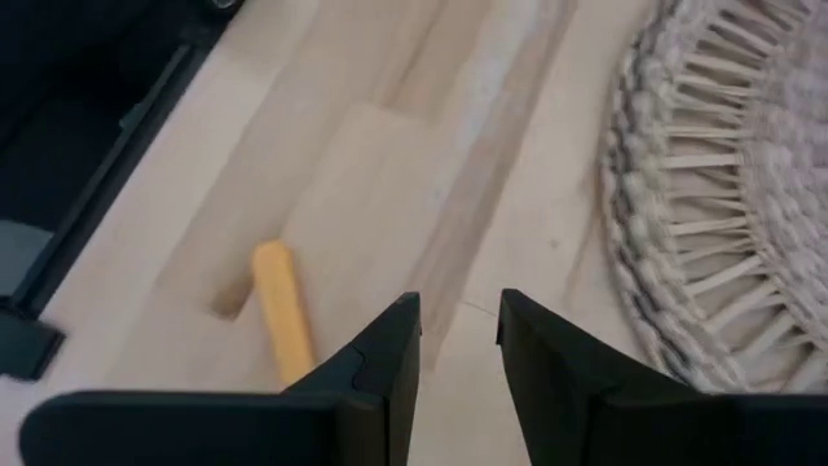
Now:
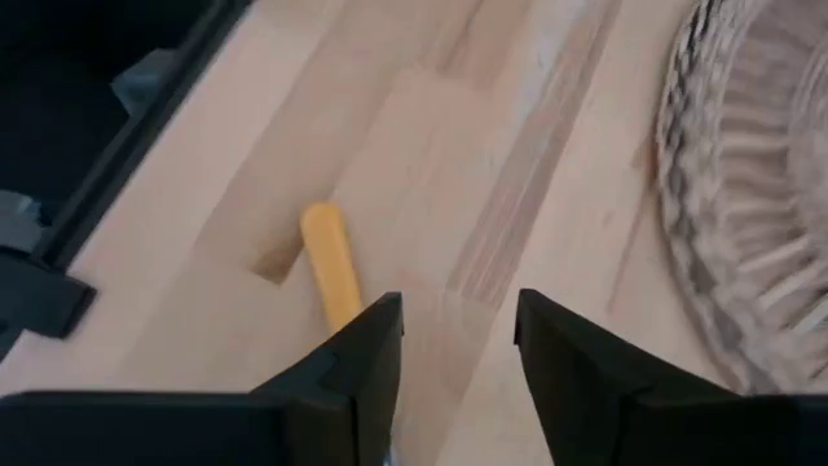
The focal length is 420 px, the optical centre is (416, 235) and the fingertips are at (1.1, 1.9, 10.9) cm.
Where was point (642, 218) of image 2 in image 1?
[587, 244]
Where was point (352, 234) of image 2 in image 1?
[300, 270]
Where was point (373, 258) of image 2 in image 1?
[321, 290]
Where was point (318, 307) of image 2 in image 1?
[268, 342]
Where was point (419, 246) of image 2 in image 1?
[366, 277]
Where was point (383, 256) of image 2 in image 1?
[331, 288]
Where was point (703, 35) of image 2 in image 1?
[648, 54]
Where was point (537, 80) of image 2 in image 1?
[483, 108]
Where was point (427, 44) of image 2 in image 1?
[375, 80]
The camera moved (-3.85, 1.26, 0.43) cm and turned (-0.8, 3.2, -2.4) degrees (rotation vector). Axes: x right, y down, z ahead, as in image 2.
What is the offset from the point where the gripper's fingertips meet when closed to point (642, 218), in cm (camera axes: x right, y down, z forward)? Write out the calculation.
Same point in image 1: (587, 244)
Lens distortion: small
Without the rotation = (587, 244) rotated by (0.8, -3.2, 2.4) degrees = (560, 245)
Parallax in x = 560 - 642 = -82 px
Pixels from centre = 560 - 416 = 144 px
Depth = (focal length · move right - pixels from centre · move ahead) / parallax = (420 · (-3.85) - 144 · 0.43) / (-82) = (-1617 - 61.92) / (-82) = -1678.92 / (-82) = 20.5 cm
Right of the camera = (x - centre x) · depth / focal length = (642 - 416) · 20.5 / 420 = 11.0 cm
Down from the camera = (y - centre y) · depth / focal length = (218 - 235) · 20.5 / 420 = -0.8 cm
Offset = (right, down, depth) - fingertips = (11.0, -0.8, 20.5) - (1.1, 1.9, 10.9) = (9.9, -2.7, 9.6) cm
Between the fingers? no
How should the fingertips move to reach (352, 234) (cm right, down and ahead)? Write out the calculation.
Same point in image 1: (300, 270)
Lens distortion: small
Without the rotation = (300, 270) rotated by (0.8, -3.2, 2.4) degrees = (273, 259)
Parallax in x = 273 - 352 = -79 px
Pixels from centre = 273 - 416 = -143 px
Depth = (focal length · move right - pixels from centre · move ahead) / parallax = (420 · (-3.85) - (-143) · 0.43) / (-79) = (-1617 - (-61.49)) / (-79) = -1555.51 / (-79) = 19.7 cm
Right of the camera = (x - centre x) · depth / focal length = (352 - 416) · 19.7 / 420 = -3.0 cm
Down from the camera = (y - centre y) · depth / focal length = (234 - 235) · 19.7 / 420 = 0.0 cm
Offset = (right, down, depth) - fingertips = (-3.0, 0.0, 19.7) - (1.1, 1.9, 10.9) = (-4.1, -1.9, 8.8) cm
Between the fingers? no
